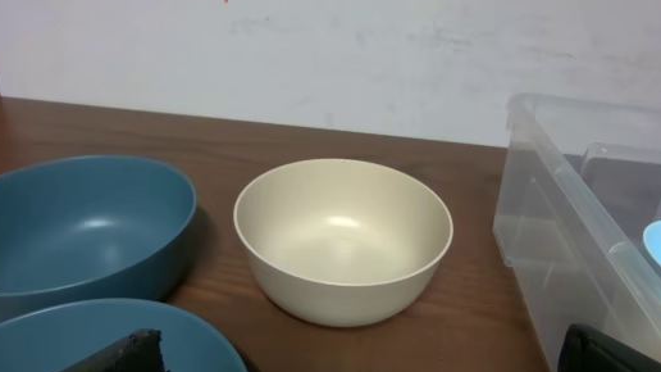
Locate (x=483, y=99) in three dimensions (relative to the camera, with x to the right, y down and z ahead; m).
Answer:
(0.212, -0.120, 0.569)

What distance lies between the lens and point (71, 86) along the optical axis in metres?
0.631

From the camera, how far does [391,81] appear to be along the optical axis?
1.877 feet

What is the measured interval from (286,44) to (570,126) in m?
0.364

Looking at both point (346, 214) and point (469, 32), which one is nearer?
point (346, 214)

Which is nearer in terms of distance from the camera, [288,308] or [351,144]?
[288,308]

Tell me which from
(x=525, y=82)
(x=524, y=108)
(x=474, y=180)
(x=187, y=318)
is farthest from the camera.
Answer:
(x=525, y=82)

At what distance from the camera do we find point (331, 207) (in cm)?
39.1

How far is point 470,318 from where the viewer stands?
1.026ft

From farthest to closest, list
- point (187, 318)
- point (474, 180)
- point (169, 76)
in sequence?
point (169, 76) → point (474, 180) → point (187, 318)

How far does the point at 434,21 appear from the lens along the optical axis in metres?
0.527

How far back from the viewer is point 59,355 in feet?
0.740

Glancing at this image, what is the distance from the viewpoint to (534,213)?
0.941 ft

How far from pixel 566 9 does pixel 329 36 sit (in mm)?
297

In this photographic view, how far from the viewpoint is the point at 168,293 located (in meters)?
0.319

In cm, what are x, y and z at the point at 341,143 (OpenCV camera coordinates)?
(1.6, -5.9, 58.0)

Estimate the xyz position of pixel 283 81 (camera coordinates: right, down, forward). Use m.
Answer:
(-0.064, -0.145, 0.590)

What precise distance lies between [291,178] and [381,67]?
27.0cm

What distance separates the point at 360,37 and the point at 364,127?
0.412 ft

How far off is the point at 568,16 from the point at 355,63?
27.2 cm

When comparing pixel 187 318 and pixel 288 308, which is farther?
pixel 288 308

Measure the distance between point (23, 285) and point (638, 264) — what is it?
1.257 ft

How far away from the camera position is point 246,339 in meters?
0.285
